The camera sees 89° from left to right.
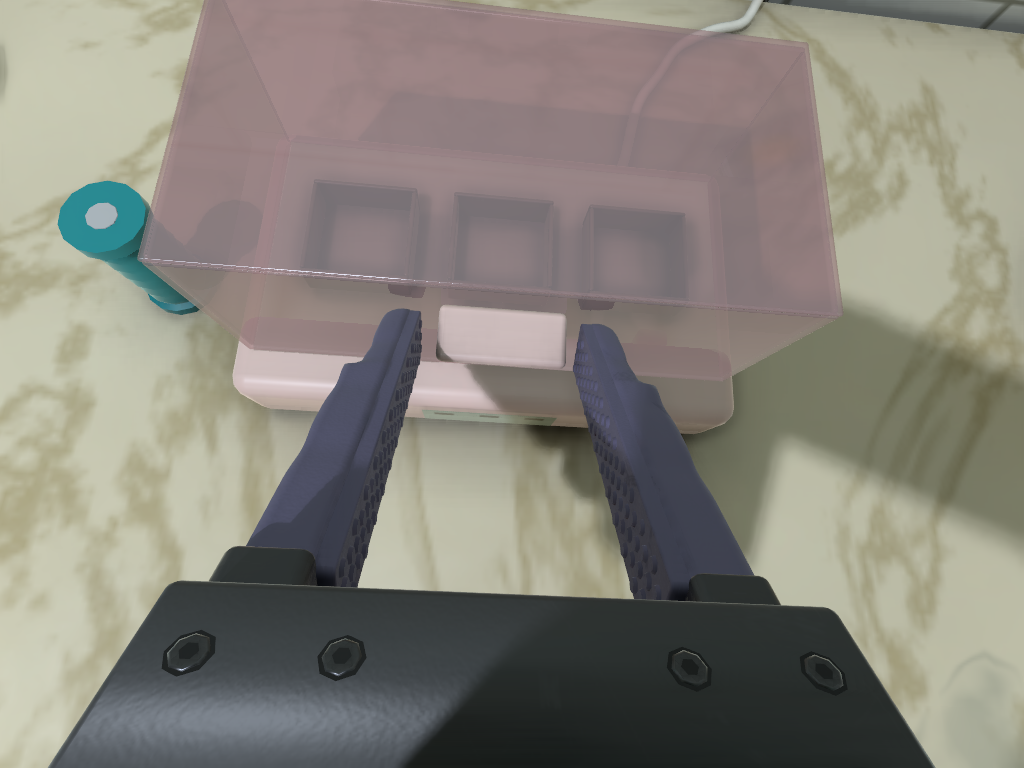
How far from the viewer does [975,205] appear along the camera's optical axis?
0.318 metres

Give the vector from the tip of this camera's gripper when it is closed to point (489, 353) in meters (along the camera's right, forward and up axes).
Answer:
(-0.003, -0.011, -0.005)

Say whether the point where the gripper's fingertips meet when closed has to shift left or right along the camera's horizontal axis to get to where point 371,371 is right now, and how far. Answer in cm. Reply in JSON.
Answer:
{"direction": "left", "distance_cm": 3.0}

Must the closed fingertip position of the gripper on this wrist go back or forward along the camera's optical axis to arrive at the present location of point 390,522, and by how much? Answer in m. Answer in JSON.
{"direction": "forward", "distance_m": 0.074}

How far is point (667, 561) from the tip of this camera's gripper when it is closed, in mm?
99

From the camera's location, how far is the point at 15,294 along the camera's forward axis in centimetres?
25.4

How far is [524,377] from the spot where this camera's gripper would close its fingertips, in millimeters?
58

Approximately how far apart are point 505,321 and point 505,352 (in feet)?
0.033

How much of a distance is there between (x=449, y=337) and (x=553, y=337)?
0.032 m

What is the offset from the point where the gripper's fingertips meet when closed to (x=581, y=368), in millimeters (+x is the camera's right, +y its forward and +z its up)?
(25, -12, -9)

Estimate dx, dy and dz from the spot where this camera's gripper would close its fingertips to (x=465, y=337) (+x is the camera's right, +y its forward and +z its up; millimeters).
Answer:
(-10, -10, 0)

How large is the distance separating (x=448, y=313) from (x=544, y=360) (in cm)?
3.3

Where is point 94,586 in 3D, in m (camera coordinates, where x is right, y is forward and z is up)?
(-0.181, 0.225, -0.088)

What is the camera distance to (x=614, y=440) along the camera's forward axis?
0.376 ft

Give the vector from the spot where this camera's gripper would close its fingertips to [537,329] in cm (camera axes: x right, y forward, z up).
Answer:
(1.2, -0.8, 0.3)

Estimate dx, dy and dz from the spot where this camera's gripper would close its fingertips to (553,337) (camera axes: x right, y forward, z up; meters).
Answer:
(0.017, -0.008, 0.000)

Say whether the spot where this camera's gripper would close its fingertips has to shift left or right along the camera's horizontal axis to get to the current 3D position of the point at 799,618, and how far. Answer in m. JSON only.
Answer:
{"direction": "right", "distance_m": 0.039}

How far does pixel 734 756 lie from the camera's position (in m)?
0.049

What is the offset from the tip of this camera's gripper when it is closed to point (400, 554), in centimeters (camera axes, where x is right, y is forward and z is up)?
(-4.7, 7.1, -9.3)

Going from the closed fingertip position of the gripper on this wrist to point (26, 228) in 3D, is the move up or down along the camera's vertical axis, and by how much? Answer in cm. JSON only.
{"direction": "up", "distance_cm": 6.5}
